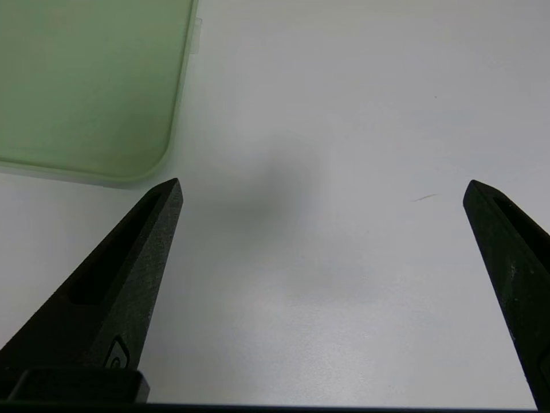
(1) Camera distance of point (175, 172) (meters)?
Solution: About 0.277 metres
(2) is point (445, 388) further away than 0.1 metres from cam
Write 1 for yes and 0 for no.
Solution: 1
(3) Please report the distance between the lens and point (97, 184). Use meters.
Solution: About 0.271 metres
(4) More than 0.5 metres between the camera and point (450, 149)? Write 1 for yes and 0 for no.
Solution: 0
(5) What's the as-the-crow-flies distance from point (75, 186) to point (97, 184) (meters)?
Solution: About 0.015 metres
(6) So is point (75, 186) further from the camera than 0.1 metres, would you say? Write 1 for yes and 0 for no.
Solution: 1
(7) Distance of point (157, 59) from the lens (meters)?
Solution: About 0.288 metres
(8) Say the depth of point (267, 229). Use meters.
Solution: About 0.277 metres
